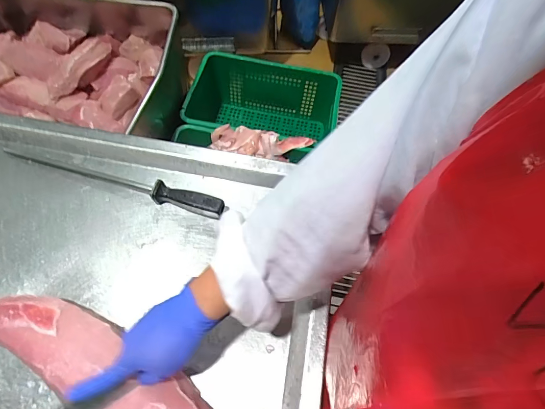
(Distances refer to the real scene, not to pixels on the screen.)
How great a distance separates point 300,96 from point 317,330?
1.149 m

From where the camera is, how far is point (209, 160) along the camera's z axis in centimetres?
64.0

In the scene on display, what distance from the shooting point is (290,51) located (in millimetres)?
2214

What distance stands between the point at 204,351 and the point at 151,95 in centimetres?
83.6

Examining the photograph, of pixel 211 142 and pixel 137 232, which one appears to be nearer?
pixel 137 232

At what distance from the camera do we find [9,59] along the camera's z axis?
1084mm

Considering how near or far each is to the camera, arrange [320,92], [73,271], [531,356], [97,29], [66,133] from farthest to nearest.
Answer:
[320,92], [97,29], [66,133], [73,271], [531,356]

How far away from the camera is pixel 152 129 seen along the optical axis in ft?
3.619

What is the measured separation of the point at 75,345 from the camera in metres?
0.460

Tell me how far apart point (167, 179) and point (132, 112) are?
58.5 centimetres

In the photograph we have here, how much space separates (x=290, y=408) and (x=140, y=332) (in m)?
0.226

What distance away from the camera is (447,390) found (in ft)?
0.661

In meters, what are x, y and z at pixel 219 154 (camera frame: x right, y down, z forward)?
(-0.097, -0.090, 0.641)

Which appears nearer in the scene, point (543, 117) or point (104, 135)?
point (543, 117)

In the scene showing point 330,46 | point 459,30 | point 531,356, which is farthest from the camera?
point 330,46

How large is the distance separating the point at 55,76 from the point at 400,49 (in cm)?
209.0

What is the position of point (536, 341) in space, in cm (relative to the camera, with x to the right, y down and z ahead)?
(11.8, 6.1, 15.8)

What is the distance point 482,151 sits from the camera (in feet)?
0.626

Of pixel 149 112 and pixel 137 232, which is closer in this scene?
pixel 137 232

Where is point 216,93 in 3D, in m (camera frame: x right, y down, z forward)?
(-0.231, -0.458, 1.444)

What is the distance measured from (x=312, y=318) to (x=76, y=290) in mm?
368

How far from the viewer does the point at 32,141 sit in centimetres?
64.8

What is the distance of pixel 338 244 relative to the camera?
0.335 meters
